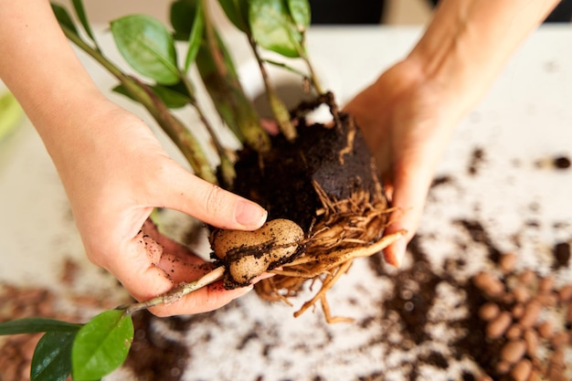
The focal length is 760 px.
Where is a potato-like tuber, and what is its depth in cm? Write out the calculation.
Position in the image: (256, 248)
Opposite edges: (220, 260), (303, 233)
Apparent size = sqrt((303 - 220)**2 + (260 - 233)**2) = 87 px
Real size ~ 4.8 cm
Distance from the camera = focal length * real size / apparent size = 760 * 4.8 / 87 = 41.9 cm
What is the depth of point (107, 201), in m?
0.387
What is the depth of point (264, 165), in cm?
47.5
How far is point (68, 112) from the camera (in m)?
0.401
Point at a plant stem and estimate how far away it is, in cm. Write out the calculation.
Position in the image: (154, 111)
Opposite edges: (63, 26), (217, 181)
Apparent size = sqrt((217 - 63)**2 + (181 - 26)**2) = 218 px
Real size ~ 13.7 cm
Distance from the camera = focal length * real size / apparent size = 760 * 13.7 / 218 = 47.8 cm
